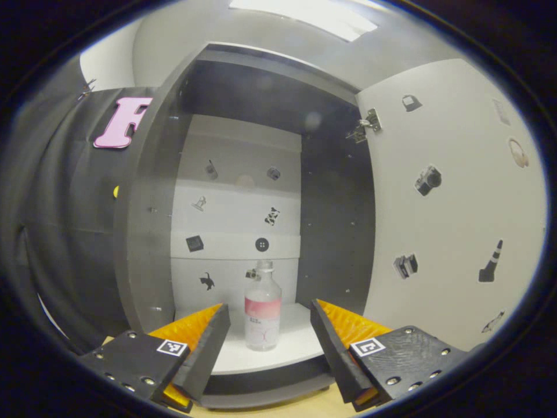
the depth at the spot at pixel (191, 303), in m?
Approximately 0.402 m.
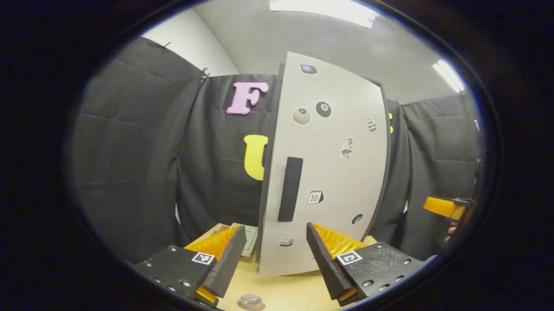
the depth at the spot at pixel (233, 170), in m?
Approximately 0.889 m.
